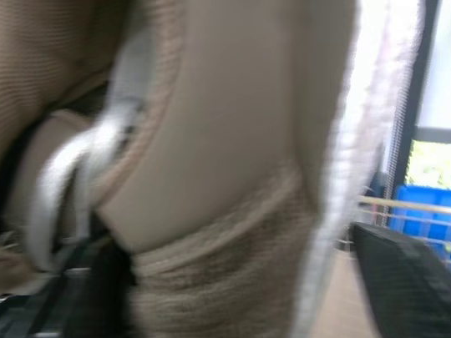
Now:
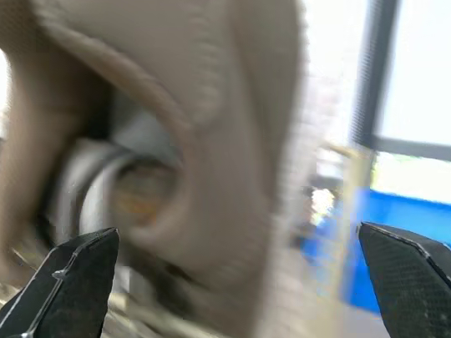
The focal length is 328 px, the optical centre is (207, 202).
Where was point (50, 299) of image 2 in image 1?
on the gripper
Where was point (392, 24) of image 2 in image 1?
[433, 22]
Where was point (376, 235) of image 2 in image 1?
on the gripper
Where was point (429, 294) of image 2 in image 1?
on the gripper
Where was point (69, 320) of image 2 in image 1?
on the gripper
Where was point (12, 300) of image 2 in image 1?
on the gripper
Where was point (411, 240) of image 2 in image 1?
on the gripper
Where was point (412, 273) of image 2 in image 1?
on the gripper
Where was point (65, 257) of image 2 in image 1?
on the gripper
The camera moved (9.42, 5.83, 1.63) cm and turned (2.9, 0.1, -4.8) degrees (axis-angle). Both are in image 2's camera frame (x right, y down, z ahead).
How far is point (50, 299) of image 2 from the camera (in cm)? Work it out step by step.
In image 1: it moves with the camera, so can't triangulate
Depth by eye: about 6.3 cm
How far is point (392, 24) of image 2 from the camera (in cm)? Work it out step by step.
In image 1: (433, 22)
Lens distortion: too large to triangulate
Depth by eye: about 55.5 cm
